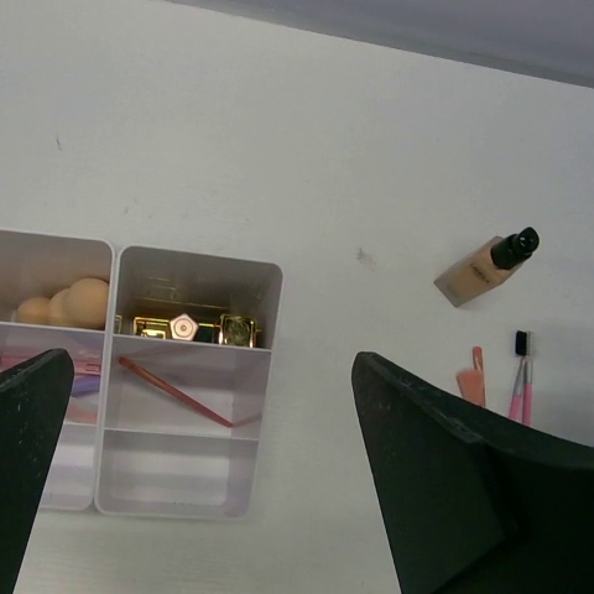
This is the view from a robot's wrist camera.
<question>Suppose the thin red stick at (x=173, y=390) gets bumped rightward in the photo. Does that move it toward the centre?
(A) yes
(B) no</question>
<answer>A</answer>
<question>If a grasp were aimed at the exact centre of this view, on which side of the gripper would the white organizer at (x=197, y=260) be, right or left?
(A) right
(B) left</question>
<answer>B</answer>
